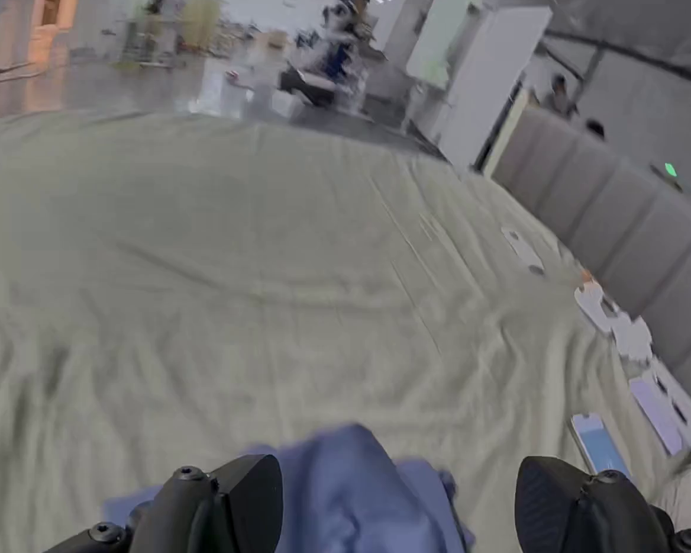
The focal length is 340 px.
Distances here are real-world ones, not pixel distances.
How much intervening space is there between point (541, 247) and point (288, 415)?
2.753ft

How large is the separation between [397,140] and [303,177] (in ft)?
11.281

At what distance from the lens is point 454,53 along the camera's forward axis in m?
3.376

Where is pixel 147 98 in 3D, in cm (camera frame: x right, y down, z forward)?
(-214.2, -188.7, 292.0)

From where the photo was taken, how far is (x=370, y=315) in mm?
415

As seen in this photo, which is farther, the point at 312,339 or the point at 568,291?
the point at 568,291

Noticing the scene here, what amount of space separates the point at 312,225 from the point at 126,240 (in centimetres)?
28.7

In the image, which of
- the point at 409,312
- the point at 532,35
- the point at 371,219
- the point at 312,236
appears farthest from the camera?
the point at 532,35

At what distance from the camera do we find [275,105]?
300.9cm

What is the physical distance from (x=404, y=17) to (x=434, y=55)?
7.059 ft

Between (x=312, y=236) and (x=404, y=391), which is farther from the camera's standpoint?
(x=312, y=236)

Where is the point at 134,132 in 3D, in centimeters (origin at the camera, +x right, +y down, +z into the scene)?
(-54.0, -36.5, 71.1)

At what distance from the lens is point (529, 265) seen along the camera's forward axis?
0.695 metres

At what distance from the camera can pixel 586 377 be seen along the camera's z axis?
429 mm

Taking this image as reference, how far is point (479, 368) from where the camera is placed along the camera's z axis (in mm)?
390

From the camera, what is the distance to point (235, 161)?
0.687 m

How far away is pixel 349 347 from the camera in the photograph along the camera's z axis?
0.362m

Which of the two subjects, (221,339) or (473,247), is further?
(473,247)

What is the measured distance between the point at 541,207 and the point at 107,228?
1.115 metres

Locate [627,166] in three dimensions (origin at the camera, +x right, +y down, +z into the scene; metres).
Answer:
(0.740, -0.327, 0.664)

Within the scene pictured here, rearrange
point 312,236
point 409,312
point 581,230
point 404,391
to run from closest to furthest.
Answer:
point 404,391 < point 409,312 < point 312,236 < point 581,230

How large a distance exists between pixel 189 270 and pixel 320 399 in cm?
22.2

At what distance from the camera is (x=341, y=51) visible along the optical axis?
3.486 m
